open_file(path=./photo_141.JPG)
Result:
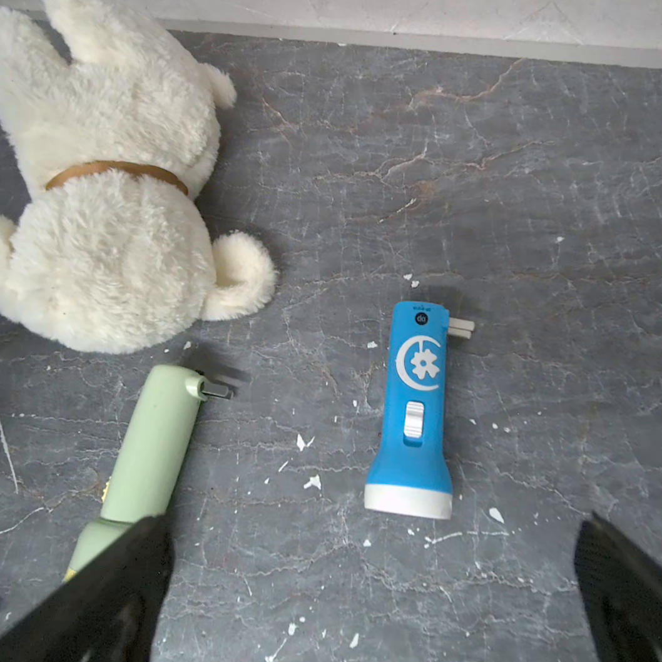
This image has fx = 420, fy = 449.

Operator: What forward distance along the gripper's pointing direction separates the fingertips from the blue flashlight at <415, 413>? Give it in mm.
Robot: Roughly 120 mm.
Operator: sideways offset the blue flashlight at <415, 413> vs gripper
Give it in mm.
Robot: 19 mm to the right.
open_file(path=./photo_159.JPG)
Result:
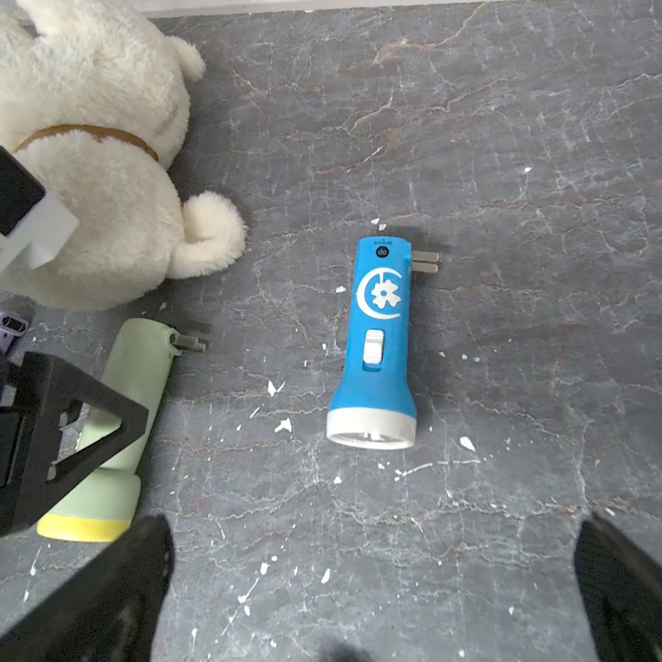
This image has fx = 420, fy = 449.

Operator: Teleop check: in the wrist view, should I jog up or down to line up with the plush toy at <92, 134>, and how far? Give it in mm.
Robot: 53 mm up.
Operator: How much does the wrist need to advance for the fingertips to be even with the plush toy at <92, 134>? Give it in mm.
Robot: Roughly 229 mm.
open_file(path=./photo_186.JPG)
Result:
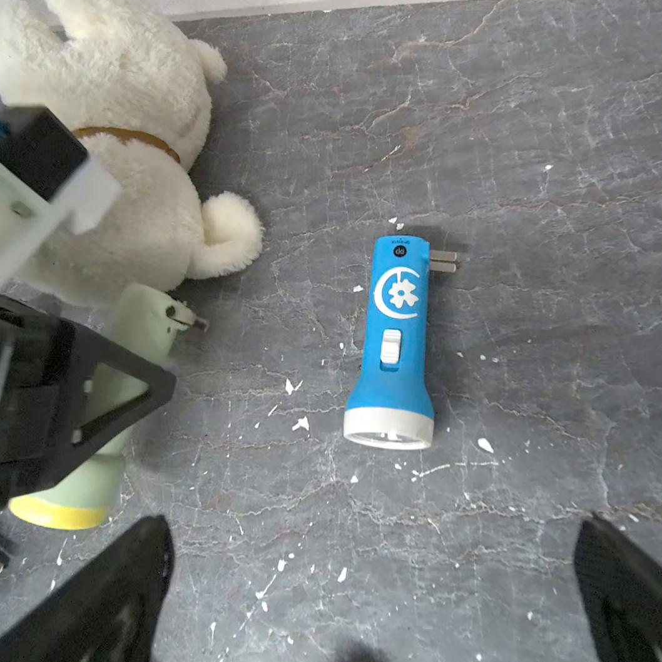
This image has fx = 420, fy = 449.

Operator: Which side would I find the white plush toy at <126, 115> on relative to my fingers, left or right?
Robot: Left.
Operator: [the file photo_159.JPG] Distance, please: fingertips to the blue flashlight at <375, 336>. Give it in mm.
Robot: Roughly 139 mm.
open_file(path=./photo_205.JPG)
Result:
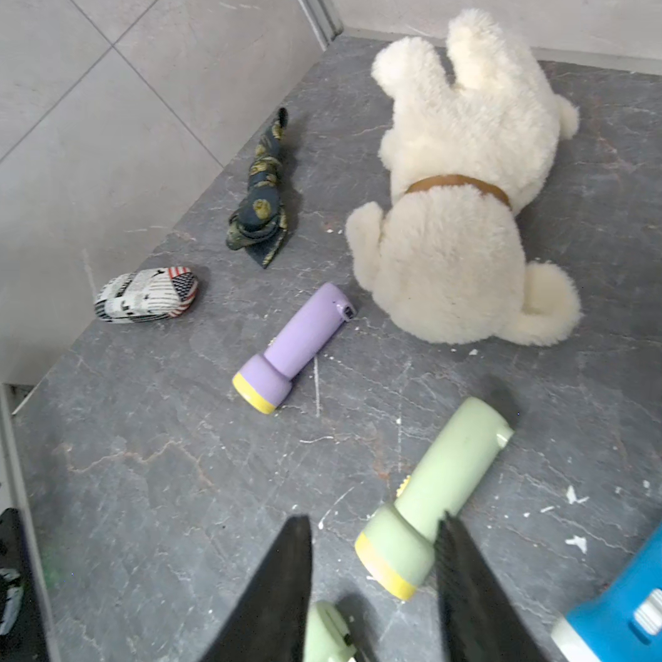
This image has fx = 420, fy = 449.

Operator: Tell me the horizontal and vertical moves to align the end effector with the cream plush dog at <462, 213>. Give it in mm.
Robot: 53 mm to the right, 8 mm up.
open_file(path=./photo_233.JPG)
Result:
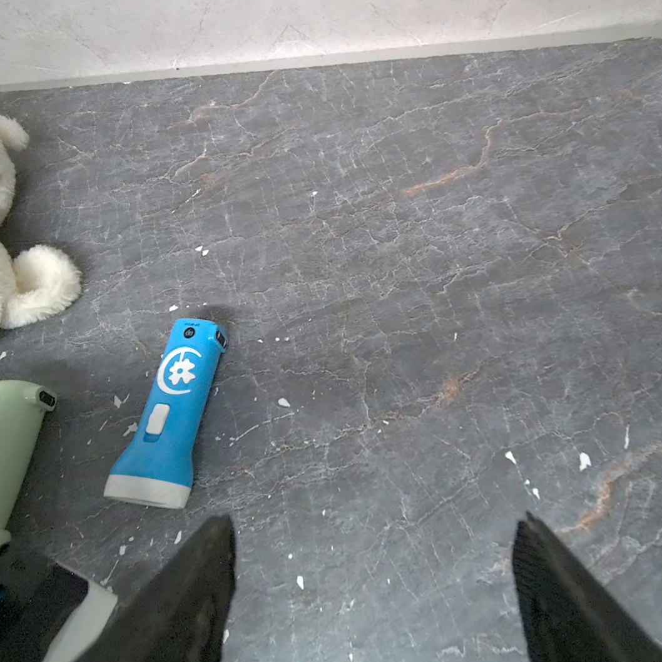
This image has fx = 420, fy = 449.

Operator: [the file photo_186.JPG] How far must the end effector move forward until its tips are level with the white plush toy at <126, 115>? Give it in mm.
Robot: Roughly 251 mm.
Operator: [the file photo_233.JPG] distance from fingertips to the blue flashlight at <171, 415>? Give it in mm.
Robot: Roughly 221 mm.
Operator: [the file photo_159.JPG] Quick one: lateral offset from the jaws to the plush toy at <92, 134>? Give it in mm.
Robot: 191 mm to the left.
